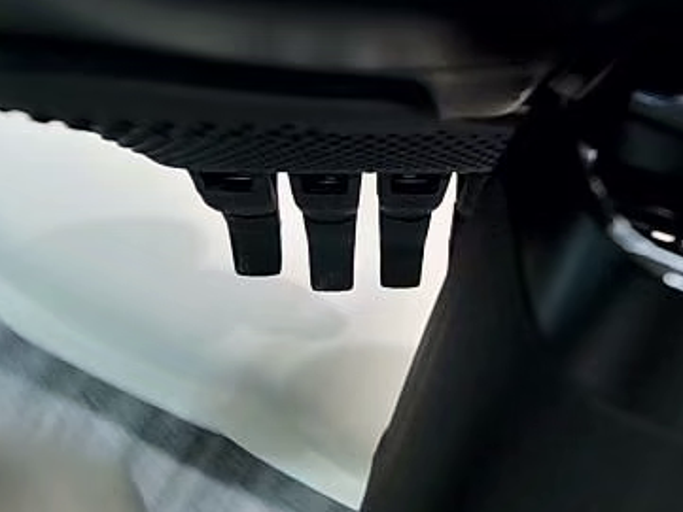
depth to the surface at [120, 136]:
0.078 metres
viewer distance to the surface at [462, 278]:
0.069 metres
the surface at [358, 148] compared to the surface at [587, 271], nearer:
the surface at [587, 271]
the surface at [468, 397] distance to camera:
0.066 metres
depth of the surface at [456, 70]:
0.056 metres
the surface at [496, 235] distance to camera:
0.062 metres
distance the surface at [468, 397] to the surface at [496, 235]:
0.019 metres
